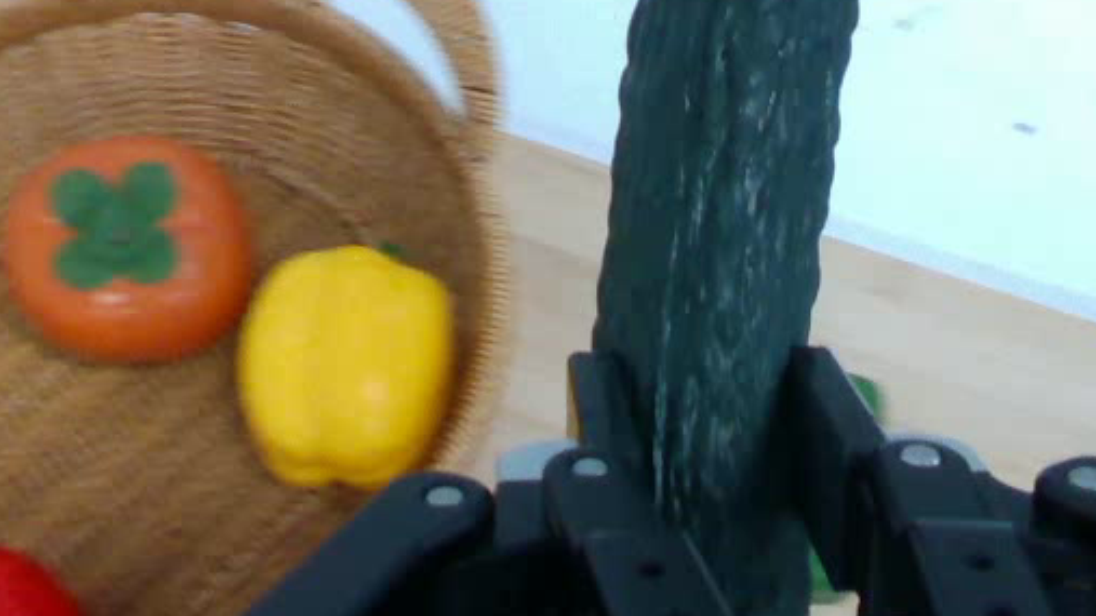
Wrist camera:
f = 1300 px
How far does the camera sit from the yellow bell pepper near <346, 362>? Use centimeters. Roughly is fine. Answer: About 44 cm
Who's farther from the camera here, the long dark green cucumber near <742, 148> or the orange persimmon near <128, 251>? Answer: The orange persimmon
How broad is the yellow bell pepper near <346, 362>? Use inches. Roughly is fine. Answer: About 3 in
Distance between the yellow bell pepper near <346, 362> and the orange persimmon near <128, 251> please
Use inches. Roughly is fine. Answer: About 4 in
